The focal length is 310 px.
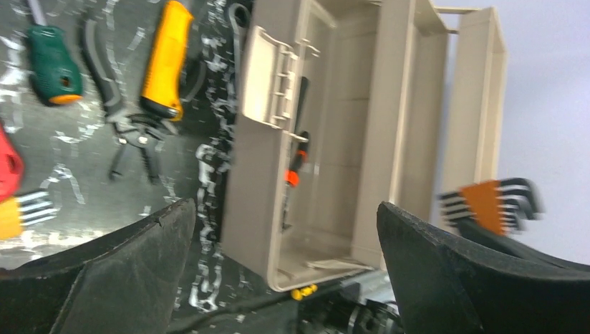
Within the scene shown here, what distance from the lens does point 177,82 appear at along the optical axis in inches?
13.49

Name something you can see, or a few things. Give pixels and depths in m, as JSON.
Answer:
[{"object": "green screwdriver", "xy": [54, 64], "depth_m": 0.244}, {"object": "box", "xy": [263, 211], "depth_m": 0.325}]

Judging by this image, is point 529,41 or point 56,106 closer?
point 56,106

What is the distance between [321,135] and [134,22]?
319 millimetres

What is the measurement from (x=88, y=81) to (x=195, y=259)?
0.23 meters

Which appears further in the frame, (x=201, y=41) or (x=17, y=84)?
(x=201, y=41)

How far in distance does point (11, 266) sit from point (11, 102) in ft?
0.45

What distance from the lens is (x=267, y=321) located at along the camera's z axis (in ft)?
1.58

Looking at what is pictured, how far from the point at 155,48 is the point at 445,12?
1.373 feet

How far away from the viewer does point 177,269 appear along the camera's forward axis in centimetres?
12.8

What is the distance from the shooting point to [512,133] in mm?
669

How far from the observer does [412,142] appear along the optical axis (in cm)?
50.0

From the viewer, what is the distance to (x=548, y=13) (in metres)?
0.64

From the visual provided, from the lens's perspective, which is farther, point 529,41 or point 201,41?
point 529,41

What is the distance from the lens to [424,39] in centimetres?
51.4

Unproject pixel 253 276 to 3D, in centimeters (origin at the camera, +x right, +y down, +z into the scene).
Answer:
(-6.2, 16.1, 45.2)

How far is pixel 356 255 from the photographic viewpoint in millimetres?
395

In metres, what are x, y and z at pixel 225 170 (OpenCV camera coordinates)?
(-0.091, 0.004, 0.406)
